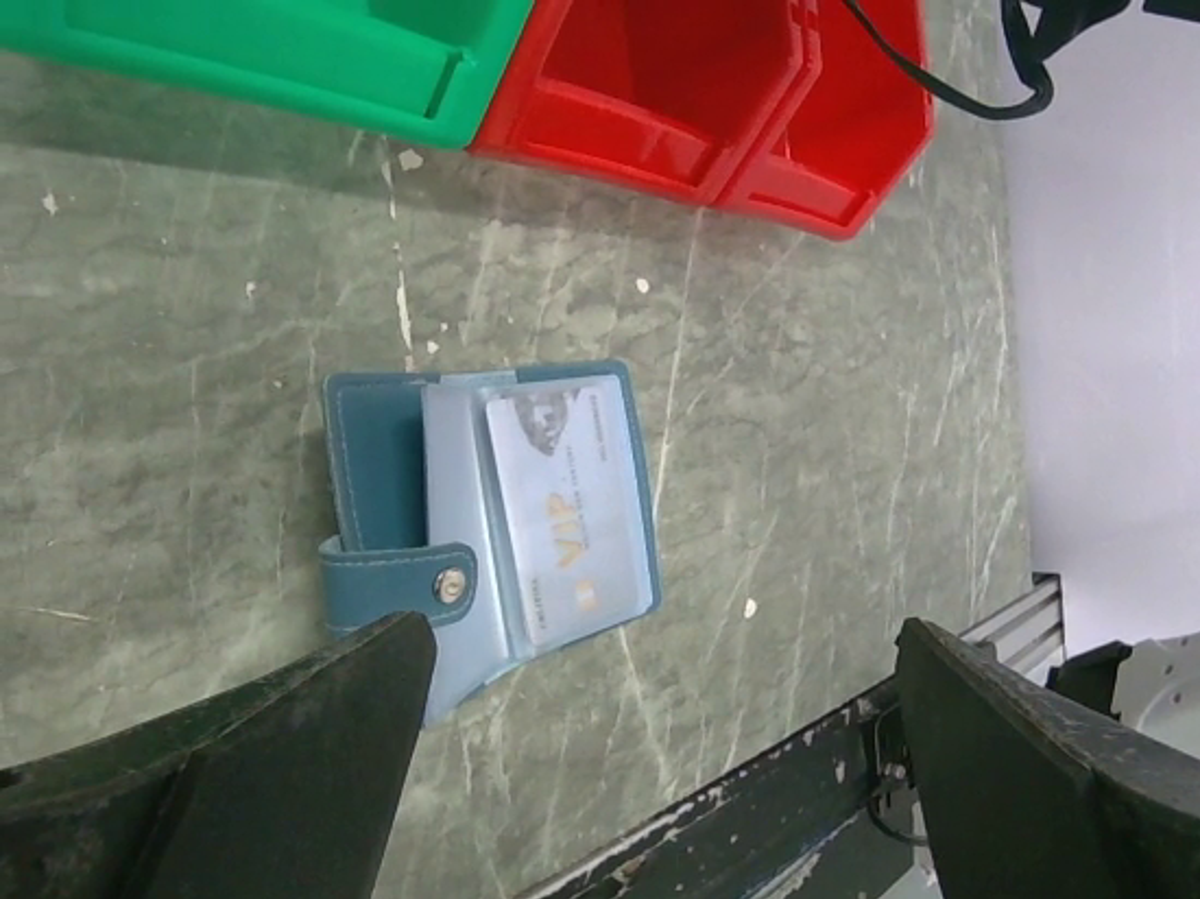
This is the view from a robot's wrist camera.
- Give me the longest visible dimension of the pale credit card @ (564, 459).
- I make the pale credit card @ (564, 459) about 3.6 inches.
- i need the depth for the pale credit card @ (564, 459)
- Maybe 12.2 inches.
